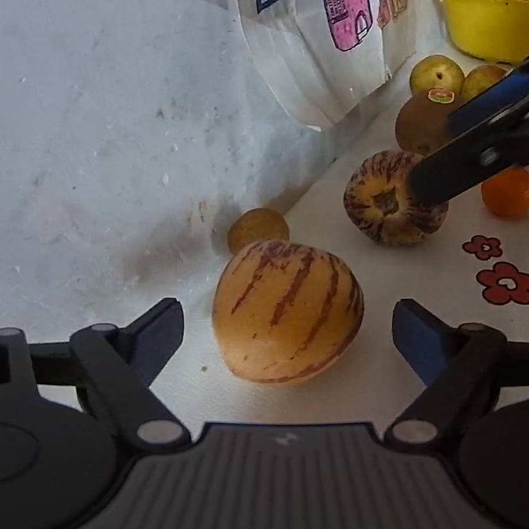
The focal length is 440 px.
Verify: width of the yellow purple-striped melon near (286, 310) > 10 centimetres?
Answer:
Nope
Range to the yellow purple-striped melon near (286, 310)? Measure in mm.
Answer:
132 millimetres
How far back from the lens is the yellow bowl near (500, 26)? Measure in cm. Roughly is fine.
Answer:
47 centimetres
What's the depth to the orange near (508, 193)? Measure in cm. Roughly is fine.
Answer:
22 centimetres
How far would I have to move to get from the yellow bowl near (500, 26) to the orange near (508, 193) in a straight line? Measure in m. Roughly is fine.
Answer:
0.36 metres
